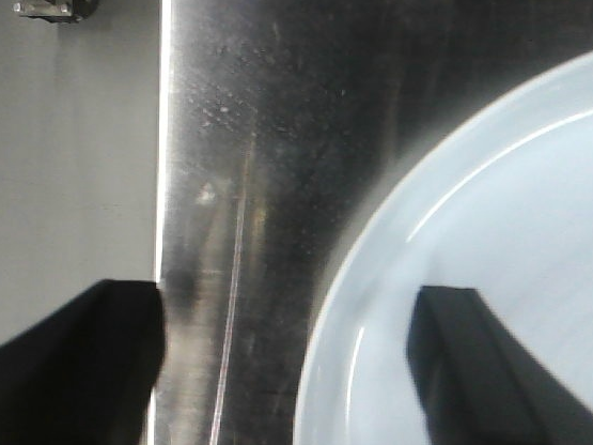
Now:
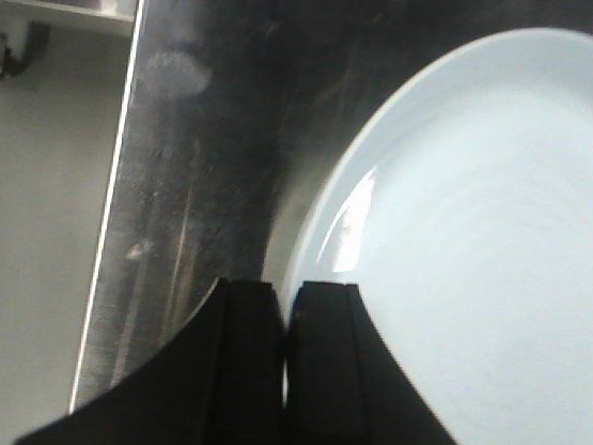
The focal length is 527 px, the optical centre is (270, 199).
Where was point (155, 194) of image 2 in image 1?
[224, 109]
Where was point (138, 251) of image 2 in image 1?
[211, 194]
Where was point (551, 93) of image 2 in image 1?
out of view
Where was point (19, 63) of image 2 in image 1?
[89, 2]
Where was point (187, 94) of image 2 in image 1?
out of view
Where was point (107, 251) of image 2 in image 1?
[169, 197]
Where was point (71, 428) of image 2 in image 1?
on the gripper
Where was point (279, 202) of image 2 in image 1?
[408, 102]
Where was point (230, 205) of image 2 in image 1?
[333, 115]
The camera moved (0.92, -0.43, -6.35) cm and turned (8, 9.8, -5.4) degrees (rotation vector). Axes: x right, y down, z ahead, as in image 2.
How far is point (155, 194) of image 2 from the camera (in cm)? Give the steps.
In image 1: (224, 109)
Lens distortion: small
Corrected for the turn = (224, 109) rotated by (-8, -9.8, 5.4) degrees = (138, 174)
Disparity in y = 174 - 194 = -20 px
Pixels from centre = 174 - 199 = -25 px
Depth = (focal length · move down - pixels from centre · move ahead) / disparity = (527 · (-0.43) - (-25) · (-6.35)) / (-20) = (-226.61 - 158.75) / (-20) = -385.36 / (-20) = 19.3 cm
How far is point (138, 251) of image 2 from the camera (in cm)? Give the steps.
In image 1: (211, 194)
Lens distortion: small
Corrected for the turn = (211, 194) rotated by (-8, -9.8, 5.4) degrees = (113, 259)
Disparity in x = 113 - 138 = -25 px
Pixels from centre = 113 - 270 = -157 px
Depth = (focal length · move right - pixels from centre · move ahead) / disparity = (527 · 0.92 - (-157) · (-6.35)) / (-25) = (484.84 - 996.95) / (-25) = -512.11 / (-25) = 20.5 cm
